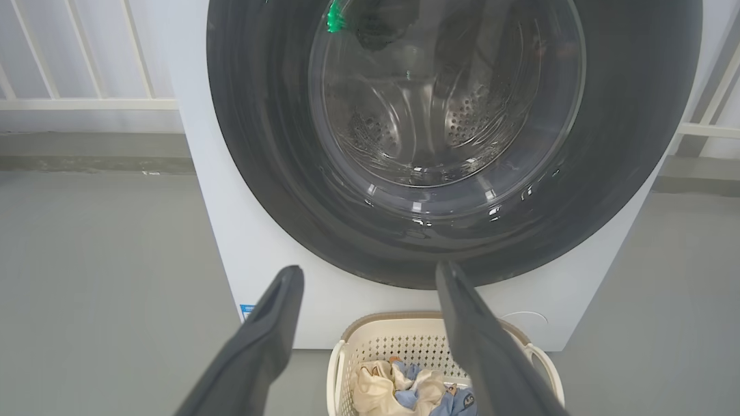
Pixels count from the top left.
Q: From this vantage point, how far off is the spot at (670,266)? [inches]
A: Approx. 32.4 inches.
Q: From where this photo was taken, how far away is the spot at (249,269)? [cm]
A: Approx. 50.2 centimetres.
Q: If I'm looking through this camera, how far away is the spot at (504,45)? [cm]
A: Approx. 35.7 centimetres.
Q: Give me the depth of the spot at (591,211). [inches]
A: Approx. 15.2 inches.
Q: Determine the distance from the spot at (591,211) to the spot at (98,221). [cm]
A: Approx. 120.1 centimetres.
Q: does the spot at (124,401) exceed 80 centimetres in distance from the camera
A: No.
